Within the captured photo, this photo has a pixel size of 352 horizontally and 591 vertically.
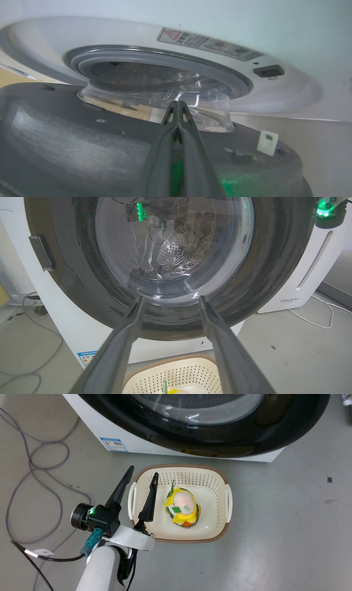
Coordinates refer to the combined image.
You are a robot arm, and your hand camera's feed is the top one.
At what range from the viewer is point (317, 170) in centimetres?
39.9

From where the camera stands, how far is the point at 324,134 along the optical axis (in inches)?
15.90

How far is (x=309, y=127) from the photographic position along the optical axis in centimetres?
43.6

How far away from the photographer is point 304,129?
17.59 inches

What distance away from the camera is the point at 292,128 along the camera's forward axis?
1.551 feet

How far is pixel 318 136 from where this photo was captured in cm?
41.4

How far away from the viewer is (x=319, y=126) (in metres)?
0.416

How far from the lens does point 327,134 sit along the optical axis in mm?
398

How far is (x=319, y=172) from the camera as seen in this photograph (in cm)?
39.4
